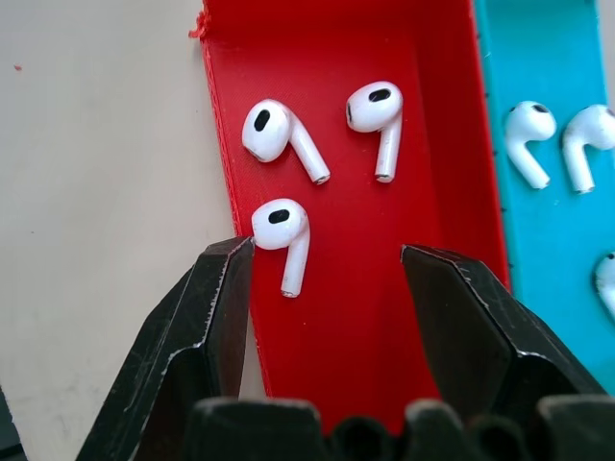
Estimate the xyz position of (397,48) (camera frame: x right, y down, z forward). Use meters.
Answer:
(0.035, -0.066, 0.137)

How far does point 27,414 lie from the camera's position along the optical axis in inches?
4.75

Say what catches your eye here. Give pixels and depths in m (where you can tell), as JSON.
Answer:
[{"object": "earbud", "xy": [283, 230], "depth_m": 0.121}, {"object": "blue tray", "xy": [548, 221]}, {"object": "red tray", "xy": [423, 144], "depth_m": 0.143}]

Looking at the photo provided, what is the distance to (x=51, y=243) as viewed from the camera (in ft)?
0.405

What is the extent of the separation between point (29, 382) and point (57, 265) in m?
0.039

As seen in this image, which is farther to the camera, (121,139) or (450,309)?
(121,139)

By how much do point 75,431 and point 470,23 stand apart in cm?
18.0

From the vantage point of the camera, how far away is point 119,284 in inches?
5.01

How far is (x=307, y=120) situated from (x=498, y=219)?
0.072 m

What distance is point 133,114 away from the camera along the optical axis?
129mm

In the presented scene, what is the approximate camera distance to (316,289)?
0.426 feet

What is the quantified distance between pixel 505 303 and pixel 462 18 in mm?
92

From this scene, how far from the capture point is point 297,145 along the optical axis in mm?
130

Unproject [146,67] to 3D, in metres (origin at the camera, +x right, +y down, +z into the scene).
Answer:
(-0.053, -0.056, 0.129)

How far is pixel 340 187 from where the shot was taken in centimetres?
13.6

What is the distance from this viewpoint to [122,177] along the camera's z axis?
128 mm
